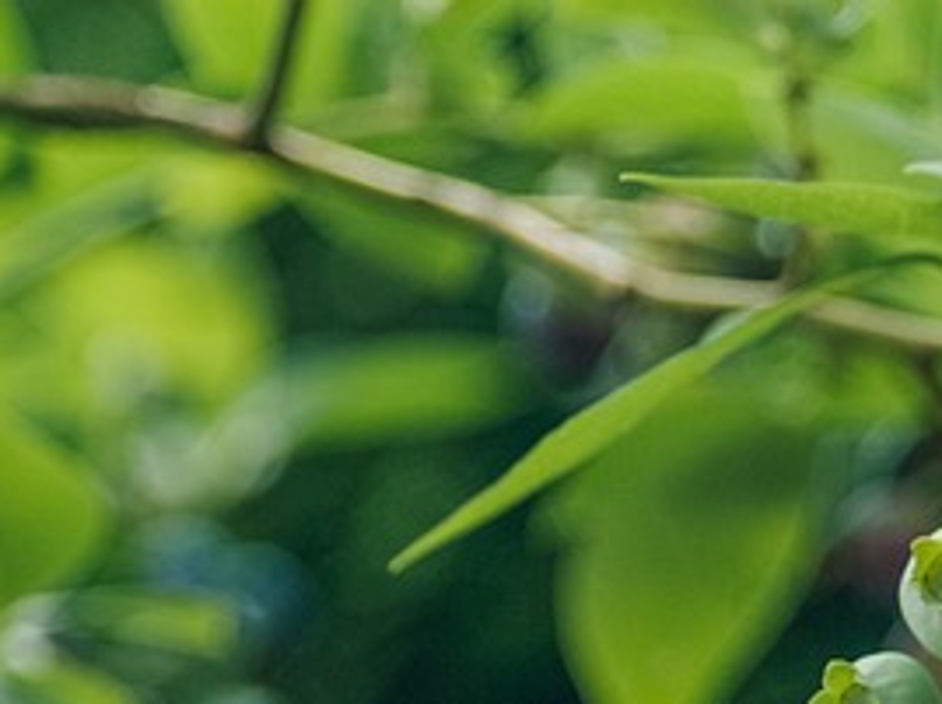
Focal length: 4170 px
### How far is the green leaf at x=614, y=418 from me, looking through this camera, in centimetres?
It's 33.2 centimetres away.

